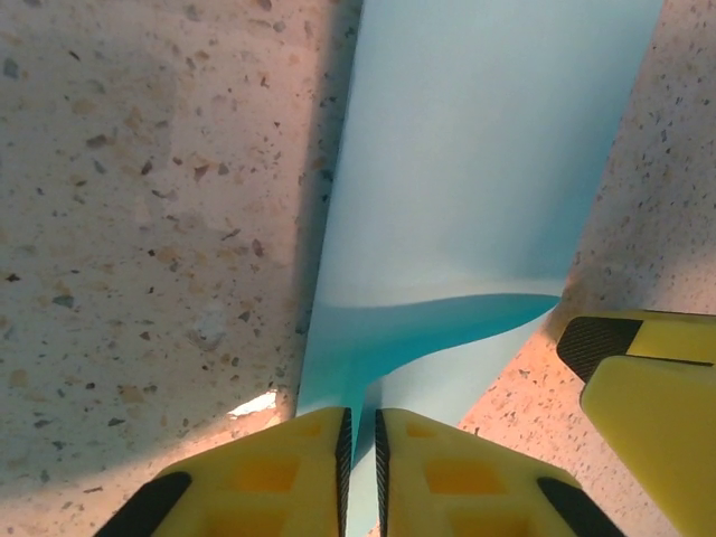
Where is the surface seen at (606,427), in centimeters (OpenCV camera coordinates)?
(5.6, 3.6, 9.7)

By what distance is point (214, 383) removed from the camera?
0.09m

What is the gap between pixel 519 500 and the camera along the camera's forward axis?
2.28 inches

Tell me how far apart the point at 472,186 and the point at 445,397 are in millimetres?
63

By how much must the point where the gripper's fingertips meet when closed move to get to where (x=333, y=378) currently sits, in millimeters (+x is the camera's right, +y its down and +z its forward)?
(-7, -7, 13)

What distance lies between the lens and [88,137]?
7.0 centimetres

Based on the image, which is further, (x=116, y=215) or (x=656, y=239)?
(x=656, y=239)

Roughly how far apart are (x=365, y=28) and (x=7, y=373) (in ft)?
0.30

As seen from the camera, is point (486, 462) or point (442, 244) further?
point (442, 244)

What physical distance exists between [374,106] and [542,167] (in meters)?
0.06

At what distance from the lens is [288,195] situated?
0.295 ft

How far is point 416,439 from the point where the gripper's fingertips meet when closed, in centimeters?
2.1

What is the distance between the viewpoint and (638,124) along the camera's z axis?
14.6 cm

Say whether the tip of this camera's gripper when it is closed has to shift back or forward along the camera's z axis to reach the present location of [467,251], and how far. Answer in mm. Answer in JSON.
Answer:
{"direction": "forward", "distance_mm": 25}

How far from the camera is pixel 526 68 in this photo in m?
0.11

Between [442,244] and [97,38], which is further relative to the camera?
[442,244]

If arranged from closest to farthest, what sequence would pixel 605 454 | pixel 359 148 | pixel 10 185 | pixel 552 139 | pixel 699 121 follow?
pixel 10 185
pixel 359 148
pixel 552 139
pixel 699 121
pixel 605 454

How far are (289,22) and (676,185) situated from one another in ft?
0.54

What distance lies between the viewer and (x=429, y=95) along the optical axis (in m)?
0.10

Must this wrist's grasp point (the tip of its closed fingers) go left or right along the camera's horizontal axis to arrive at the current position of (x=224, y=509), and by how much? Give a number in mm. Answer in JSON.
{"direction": "left", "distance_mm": 19}

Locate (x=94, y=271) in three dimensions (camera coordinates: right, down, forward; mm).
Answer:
(-46, 1, 76)

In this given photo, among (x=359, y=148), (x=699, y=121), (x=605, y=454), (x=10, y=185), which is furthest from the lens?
(x=605, y=454)

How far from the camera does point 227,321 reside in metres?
0.09

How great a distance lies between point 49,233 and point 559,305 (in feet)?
0.48

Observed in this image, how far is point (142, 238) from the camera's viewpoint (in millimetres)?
78

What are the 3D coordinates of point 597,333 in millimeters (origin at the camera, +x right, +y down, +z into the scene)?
(79, 22, 142)
